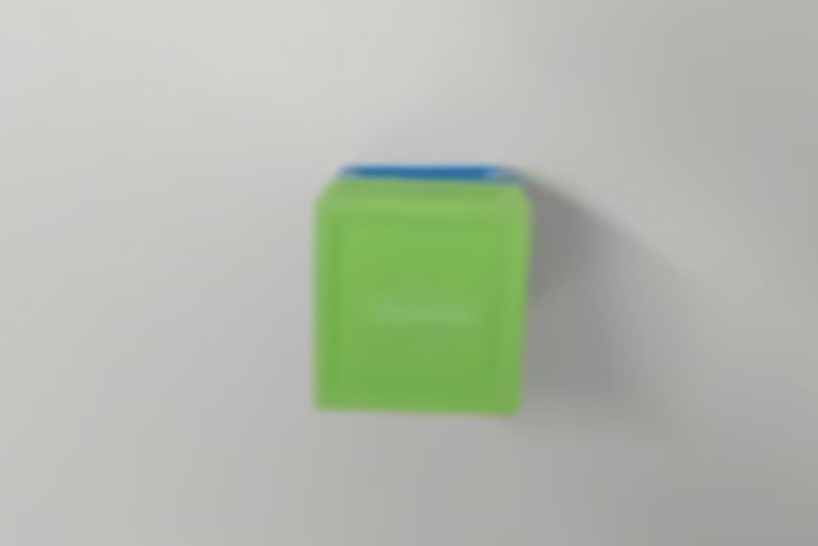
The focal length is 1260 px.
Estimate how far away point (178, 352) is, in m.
0.435
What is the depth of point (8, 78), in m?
0.410
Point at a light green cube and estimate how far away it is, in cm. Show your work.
Pixel: (420, 243)
Opposite edges: (319, 287), (528, 291)
Apparent size = √((528 − 319)² + (291 − 287)²) = 209 px
True size ≈ 5.3 cm
Depth = focal length × true size / apparent size = 1260 × 5.3 / 209 = 32.0 cm
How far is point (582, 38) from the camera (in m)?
0.407
